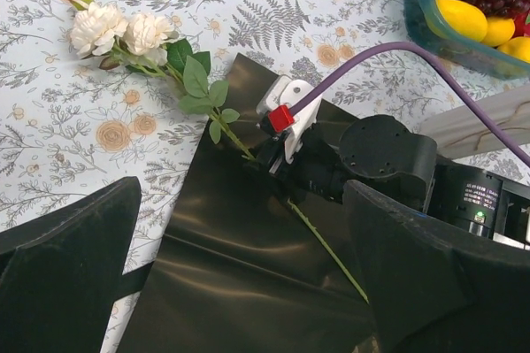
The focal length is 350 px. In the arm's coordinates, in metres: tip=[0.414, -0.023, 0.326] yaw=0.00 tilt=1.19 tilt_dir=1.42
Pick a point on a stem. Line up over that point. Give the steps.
Stem: pixel (343, 268)
Spot straight below the gripper: (156, 222)
Error right in the image ≈ 0.264 m
Error up in the image ≈ -0.056 m
Image right, in the arm's axes = (cos(yaw), sin(yaw)) = (cos(0.00), sin(0.00)) = (1.000, 0.000)
Image up, in the arm's axes = (-sin(yaw), cos(yaw)) = (0.000, 1.000)
Move = error right * image right + error up * image up = 0.264 * (1.000, 0.000) + (-0.056) * (0.000, 1.000) = (0.264, -0.056) m
Goal = tip + move = (0.414, -0.023) + (0.264, -0.056) = (0.678, -0.079) m
Distance to move = sqrt(0.264^2 + (-0.056)^2) = 0.270 m
Lined up before the move (within 0.02 m)? 0.270 >= 0.02, so no
